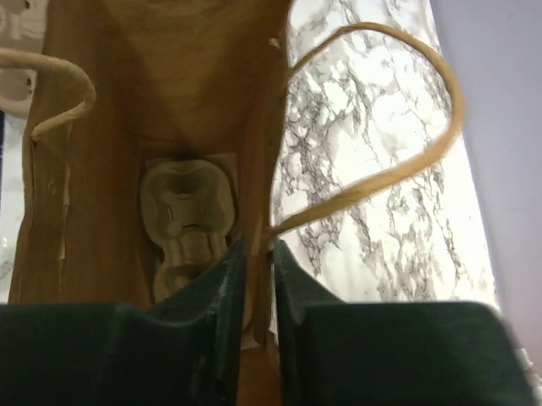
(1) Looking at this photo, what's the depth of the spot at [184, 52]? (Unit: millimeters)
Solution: 249mm
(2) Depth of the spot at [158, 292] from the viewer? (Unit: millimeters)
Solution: 364mm
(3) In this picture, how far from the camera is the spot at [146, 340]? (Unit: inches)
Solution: 1.6in
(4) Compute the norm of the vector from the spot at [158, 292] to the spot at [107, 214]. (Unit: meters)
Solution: 0.125m
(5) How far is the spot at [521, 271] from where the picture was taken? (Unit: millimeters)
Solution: 526mm
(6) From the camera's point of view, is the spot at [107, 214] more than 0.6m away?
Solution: no
